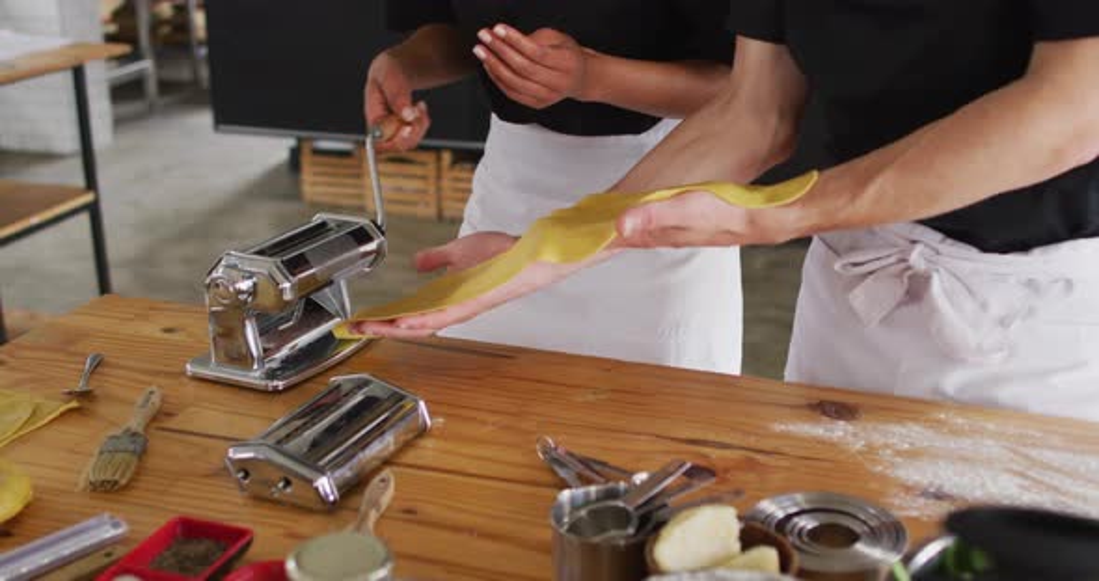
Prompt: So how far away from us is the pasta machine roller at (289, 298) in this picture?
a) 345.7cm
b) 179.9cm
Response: b

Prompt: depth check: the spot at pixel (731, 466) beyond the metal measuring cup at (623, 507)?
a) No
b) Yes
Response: b

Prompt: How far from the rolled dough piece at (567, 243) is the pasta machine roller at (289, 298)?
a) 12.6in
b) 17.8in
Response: a

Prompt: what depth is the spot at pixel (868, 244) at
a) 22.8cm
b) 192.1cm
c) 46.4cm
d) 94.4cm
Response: b

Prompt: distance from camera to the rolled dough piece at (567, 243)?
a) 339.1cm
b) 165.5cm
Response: b

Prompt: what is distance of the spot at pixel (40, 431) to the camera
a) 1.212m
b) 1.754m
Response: b

